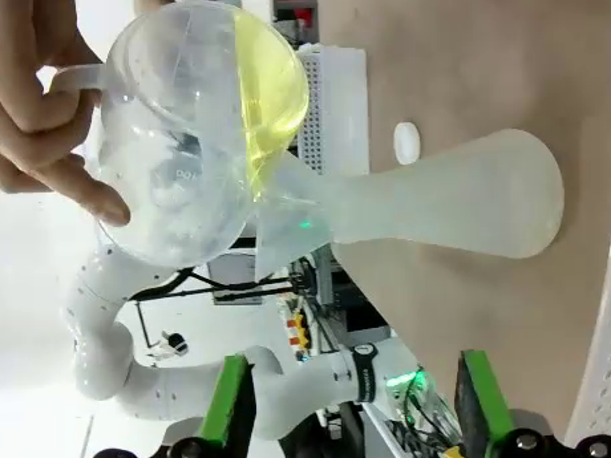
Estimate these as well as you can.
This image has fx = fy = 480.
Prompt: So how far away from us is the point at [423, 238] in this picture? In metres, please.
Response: around 0.334 meters

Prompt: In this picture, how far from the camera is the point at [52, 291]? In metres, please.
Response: around 4.369 meters

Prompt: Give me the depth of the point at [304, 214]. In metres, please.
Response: around 0.302 meters

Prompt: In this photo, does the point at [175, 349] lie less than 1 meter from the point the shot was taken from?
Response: no

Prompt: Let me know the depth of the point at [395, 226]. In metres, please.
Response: around 0.321 meters

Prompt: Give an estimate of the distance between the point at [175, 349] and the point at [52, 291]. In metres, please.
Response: around 2.394 meters

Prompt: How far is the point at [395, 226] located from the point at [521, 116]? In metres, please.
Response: around 0.157 meters

